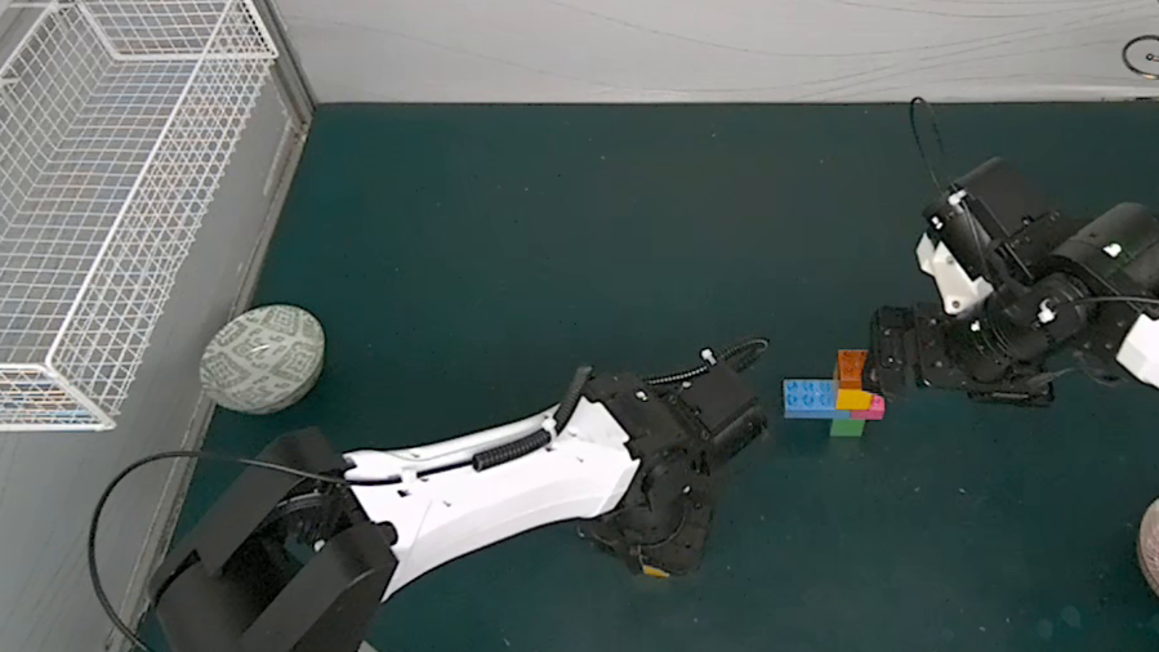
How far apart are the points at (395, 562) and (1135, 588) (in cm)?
67.9
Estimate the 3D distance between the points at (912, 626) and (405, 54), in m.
0.879
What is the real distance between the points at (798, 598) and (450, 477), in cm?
45.8
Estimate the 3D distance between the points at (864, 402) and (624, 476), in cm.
36.6
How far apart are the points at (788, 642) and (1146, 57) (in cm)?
59.7
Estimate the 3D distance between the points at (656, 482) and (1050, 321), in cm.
26.7
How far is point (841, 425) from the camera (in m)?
0.923
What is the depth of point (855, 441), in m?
0.936
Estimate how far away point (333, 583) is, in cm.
42.7
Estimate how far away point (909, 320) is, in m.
0.690
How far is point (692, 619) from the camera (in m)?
0.834
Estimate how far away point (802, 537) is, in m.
0.876
